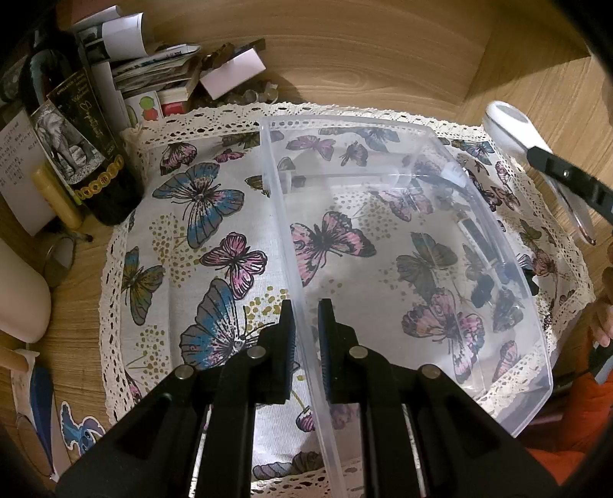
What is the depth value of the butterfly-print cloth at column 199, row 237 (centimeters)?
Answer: I'd say 18.2 centimeters.
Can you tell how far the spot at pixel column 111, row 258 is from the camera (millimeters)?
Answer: Roughly 166 millimeters.
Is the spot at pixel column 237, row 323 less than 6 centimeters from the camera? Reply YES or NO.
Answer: NO
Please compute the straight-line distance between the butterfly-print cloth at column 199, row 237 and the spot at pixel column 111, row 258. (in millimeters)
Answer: Looks like 98 millimeters.
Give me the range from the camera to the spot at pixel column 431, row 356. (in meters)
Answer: 0.151 meters or so.
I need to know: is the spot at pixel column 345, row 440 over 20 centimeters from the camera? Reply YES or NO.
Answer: NO
